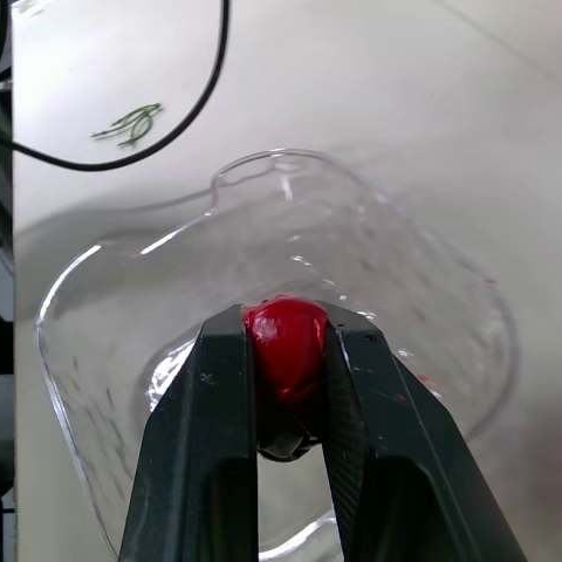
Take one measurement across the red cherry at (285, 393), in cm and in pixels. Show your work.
Real size: about 2.9 cm
Endpoints: (285, 296), (285, 459)
Apparent size = 459 - 296 = 163 px
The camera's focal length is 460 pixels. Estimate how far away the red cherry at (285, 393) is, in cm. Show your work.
Depth = focal length * real size / apparent size = 460 * 2.9 / 163 = 8.2 cm
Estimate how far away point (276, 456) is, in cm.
8.2
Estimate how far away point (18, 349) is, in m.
0.28
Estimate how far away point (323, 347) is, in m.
0.08
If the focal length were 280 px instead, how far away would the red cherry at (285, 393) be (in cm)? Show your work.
Depth = focal length * real size / apparent size = 280 * 2.9 / 163 = 5.0 cm
